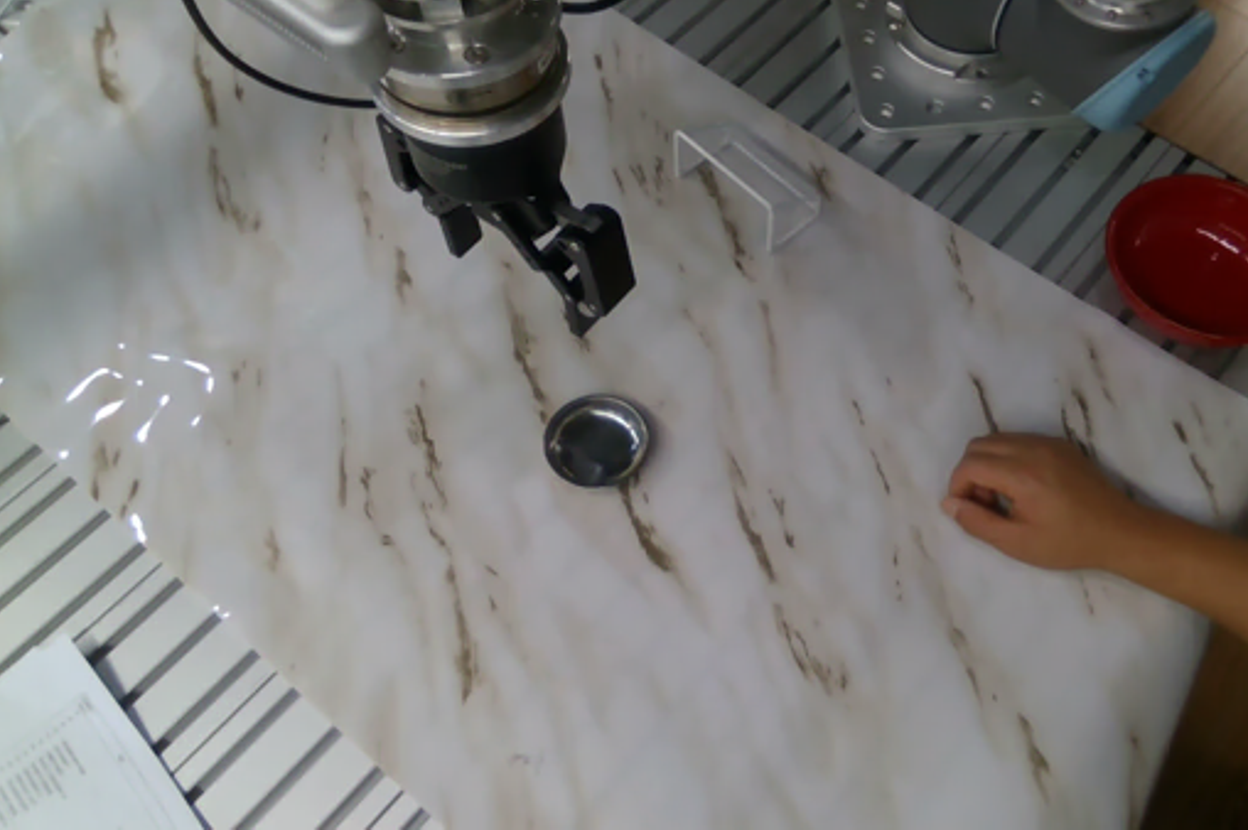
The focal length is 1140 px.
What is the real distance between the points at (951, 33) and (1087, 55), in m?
0.15
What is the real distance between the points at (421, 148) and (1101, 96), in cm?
56.9
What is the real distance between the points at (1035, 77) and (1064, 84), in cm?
3.5
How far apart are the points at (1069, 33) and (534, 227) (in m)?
0.50
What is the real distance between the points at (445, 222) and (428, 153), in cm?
12.1
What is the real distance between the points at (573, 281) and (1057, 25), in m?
0.48
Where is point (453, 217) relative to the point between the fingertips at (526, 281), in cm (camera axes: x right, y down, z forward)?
-3.8, -3.4, -1.6
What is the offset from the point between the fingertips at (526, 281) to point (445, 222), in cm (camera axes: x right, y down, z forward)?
-4.2, -3.1, -1.9
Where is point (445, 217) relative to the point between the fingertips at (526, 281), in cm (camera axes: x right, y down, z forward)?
-4.1, -3.3, -2.1
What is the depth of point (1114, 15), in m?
0.83
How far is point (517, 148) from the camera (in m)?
0.51
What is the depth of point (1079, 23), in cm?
84.3
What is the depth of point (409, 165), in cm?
60.5
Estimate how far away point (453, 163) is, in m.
0.51
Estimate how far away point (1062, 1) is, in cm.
84.5
